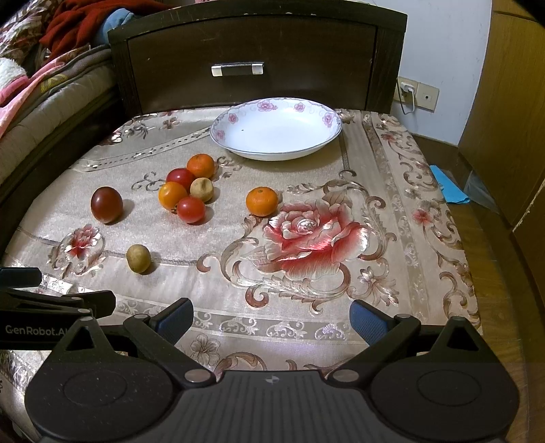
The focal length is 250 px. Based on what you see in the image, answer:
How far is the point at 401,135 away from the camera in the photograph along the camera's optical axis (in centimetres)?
35.8

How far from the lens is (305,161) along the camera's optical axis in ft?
1.028

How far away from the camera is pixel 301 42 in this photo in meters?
0.316

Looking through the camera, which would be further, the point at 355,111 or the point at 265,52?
the point at 355,111

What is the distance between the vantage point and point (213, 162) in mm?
292

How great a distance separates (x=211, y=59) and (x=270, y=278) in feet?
1.291

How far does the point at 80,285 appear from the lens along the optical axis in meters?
0.204

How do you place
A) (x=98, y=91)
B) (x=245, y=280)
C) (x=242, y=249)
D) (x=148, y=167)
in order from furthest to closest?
1. (x=98, y=91)
2. (x=148, y=167)
3. (x=242, y=249)
4. (x=245, y=280)

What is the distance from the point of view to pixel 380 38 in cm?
28.2

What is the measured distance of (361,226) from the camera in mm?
239

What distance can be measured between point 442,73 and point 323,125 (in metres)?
0.658

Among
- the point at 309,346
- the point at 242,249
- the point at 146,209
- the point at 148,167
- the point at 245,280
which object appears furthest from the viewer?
the point at 148,167

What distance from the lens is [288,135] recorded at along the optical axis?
13.59 inches

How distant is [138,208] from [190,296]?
147mm

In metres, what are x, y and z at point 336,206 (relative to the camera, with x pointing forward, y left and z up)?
(0.259, -0.065, 0.036)

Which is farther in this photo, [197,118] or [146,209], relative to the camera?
[197,118]

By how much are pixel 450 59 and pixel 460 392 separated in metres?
0.952

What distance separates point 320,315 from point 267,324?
4.1cm

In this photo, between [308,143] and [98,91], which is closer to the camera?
[308,143]

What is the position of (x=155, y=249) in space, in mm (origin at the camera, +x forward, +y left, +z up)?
(235, 120, -10)

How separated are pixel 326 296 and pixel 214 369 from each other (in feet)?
0.339

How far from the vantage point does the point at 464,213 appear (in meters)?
0.654

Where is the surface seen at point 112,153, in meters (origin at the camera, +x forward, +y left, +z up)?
(0.360, 0.284, 0.153)
